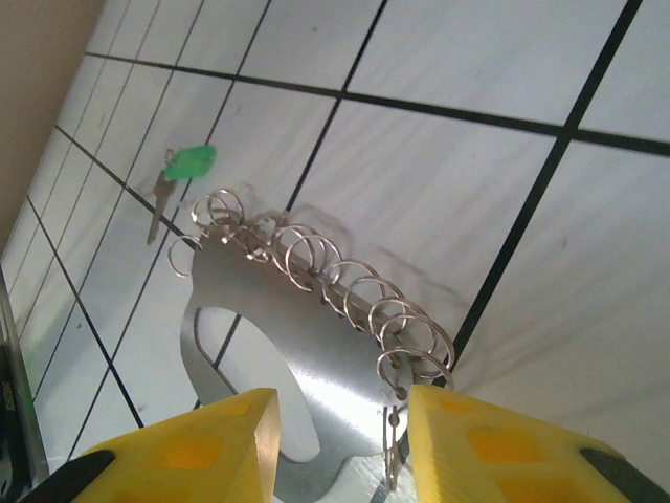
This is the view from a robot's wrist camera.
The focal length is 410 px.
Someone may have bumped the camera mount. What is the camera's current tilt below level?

47 degrees

